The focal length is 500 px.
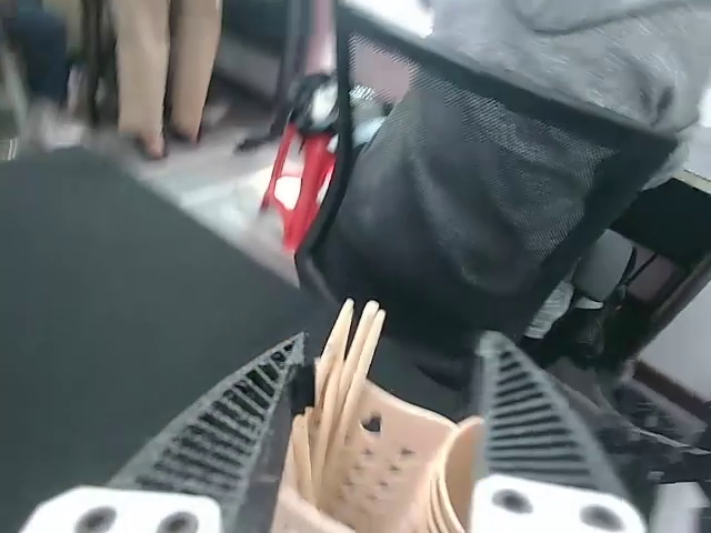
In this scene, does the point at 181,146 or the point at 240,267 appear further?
the point at 181,146

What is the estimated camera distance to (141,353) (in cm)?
39.7

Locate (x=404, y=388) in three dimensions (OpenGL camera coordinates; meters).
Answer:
(0.049, -0.113, -0.442)

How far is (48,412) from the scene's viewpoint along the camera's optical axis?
0.344 m

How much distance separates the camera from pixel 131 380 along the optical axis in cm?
37.8

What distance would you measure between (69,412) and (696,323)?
4.825ft

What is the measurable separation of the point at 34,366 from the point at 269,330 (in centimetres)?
17.7

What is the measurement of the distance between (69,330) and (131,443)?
112 millimetres

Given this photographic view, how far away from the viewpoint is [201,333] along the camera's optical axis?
426 millimetres

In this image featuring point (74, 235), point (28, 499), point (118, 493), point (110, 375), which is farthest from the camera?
point (74, 235)

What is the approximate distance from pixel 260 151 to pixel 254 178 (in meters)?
0.196

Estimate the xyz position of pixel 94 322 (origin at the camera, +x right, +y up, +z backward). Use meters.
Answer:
(-0.205, -0.051, -0.407)

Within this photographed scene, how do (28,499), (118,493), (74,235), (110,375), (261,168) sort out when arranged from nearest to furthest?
(118,493) < (28,499) < (110,375) < (74,235) < (261,168)

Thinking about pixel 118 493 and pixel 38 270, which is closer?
pixel 118 493

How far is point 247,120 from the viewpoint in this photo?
2162 mm

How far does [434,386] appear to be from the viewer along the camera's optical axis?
0.453 meters

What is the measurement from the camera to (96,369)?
0.378 m

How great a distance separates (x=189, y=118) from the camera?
5.959 ft

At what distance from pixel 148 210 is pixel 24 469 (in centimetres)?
27.9

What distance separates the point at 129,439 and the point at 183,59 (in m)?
1.590

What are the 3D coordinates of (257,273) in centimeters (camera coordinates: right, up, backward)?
(-9.1, -1.4, -49.7)

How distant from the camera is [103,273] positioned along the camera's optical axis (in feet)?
1.469
